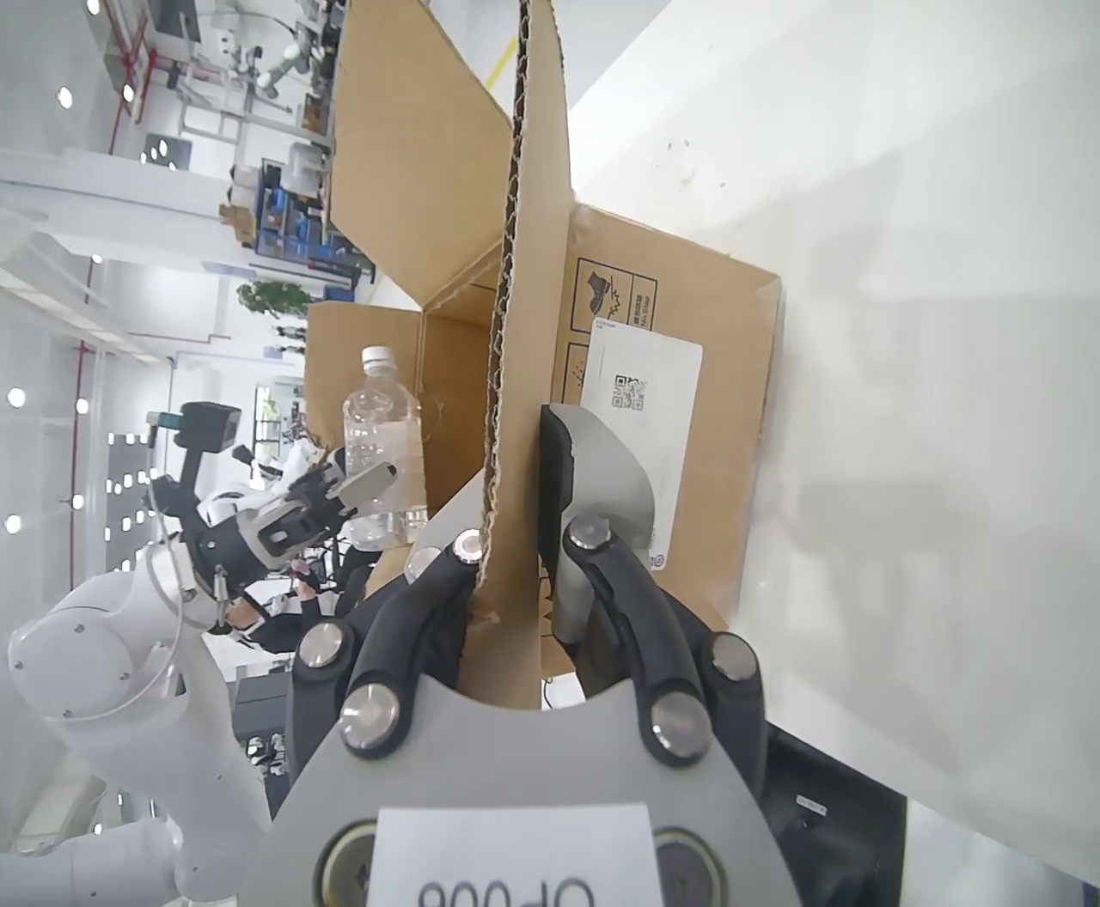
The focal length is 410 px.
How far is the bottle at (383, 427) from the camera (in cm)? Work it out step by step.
Real size ≈ 17.7 cm
Edge pixels: (382, 346), (386, 548)
Apparent size = √((386 − 382)² + (548 − 346)²) = 202 px
Depth = focal length × real size ÷ apparent size = 410 × 17.7 ÷ 202 = 35.9 cm
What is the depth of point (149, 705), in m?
0.280
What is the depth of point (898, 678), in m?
0.172
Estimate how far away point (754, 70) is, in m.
0.274
